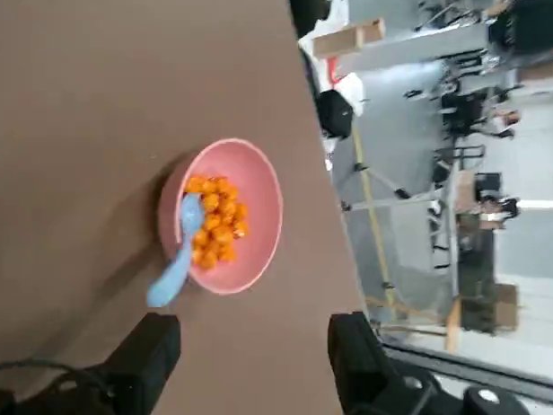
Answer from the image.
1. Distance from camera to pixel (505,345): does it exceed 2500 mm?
Yep.
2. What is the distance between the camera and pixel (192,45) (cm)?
~32.9 cm.
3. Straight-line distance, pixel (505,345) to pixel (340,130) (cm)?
~294.2 cm.
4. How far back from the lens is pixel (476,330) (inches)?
~108.6 in.
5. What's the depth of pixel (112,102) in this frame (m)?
~0.263 m.
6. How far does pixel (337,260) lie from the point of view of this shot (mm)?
~630 mm.
